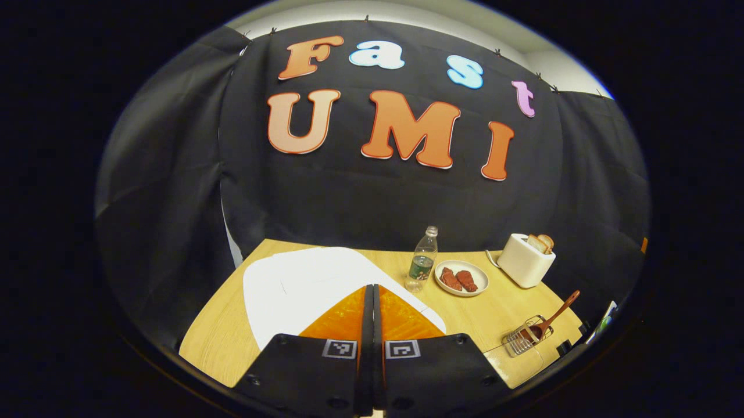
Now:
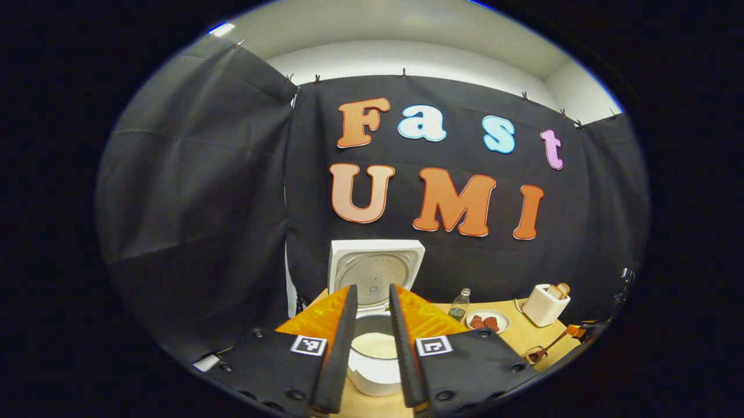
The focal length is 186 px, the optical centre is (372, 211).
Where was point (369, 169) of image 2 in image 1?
[311, 95]
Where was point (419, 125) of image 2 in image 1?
[374, 55]
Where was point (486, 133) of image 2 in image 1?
[450, 68]
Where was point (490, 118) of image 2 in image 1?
[456, 57]
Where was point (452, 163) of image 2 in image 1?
[409, 89]
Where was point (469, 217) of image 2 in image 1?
[429, 145]
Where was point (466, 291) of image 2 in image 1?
[432, 231]
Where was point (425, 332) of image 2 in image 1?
on the gripper
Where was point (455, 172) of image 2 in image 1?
[413, 97]
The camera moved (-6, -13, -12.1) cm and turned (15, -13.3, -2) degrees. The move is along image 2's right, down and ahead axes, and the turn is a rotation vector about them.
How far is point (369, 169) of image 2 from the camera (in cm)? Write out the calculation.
In image 1: (311, 95)
Lens distortion: too large to triangulate
Depth by eye ≈ 83.8 cm
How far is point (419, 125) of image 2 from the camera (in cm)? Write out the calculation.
In image 1: (374, 55)
Lens distortion: too large to triangulate
Depth by eye ≈ 78.1 cm
